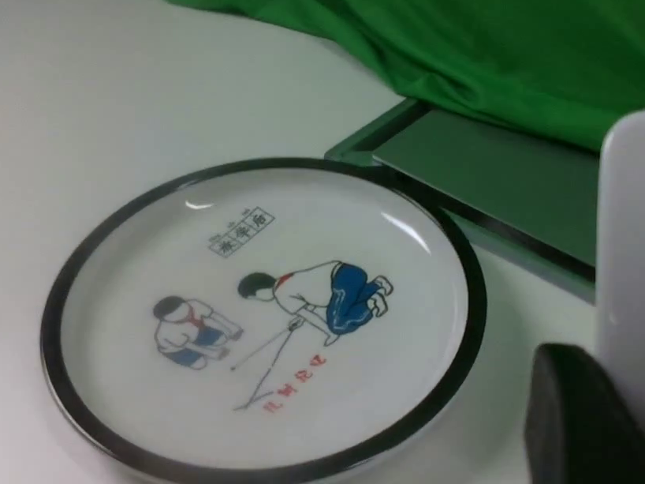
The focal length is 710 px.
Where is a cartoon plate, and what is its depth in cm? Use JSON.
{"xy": [263, 320], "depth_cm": 31.9}
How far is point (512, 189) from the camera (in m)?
0.391
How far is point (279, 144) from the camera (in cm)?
43.5
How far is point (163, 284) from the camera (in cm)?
33.8
